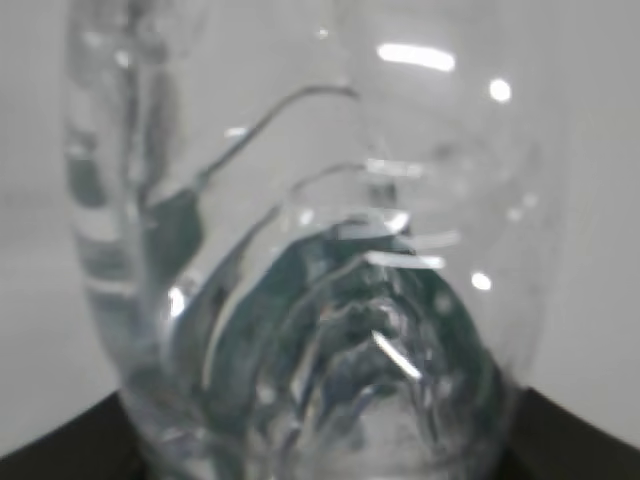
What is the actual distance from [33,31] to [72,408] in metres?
0.174

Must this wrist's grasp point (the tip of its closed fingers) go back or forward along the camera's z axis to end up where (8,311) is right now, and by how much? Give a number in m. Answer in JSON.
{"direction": "forward", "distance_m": 0.083}

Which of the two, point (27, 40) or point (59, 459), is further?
point (27, 40)

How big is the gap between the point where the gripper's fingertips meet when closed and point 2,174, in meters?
0.165

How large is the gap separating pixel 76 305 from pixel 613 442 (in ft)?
0.750

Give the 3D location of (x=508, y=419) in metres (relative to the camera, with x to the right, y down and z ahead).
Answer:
(0.028, 0.029, 0.074)

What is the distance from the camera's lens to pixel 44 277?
0.221 m

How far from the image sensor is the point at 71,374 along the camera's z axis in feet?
0.748

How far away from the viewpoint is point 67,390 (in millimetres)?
225

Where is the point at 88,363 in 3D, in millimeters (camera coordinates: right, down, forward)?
(-112, 68, 237)

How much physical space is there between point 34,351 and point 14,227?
54mm

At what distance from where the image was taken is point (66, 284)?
0.231m

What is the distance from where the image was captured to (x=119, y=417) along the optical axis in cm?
7.3

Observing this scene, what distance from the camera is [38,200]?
0.222 meters

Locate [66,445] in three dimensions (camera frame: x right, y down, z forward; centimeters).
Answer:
(-3.4, 3.0, 6.6)

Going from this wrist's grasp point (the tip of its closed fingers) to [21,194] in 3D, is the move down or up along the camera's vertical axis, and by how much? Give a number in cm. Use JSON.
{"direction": "up", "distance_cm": 3.7}

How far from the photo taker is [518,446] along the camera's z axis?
0.065 meters

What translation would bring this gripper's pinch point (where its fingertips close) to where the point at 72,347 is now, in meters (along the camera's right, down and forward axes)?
(-0.115, 0.033, 0.109)

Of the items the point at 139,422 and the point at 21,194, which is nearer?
the point at 139,422

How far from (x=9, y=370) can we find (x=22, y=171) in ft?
0.275

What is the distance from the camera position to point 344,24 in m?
0.335

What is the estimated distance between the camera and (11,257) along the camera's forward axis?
208mm

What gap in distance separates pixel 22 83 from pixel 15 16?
1.19 inches

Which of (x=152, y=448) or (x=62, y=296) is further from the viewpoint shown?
(x=62, y=296)
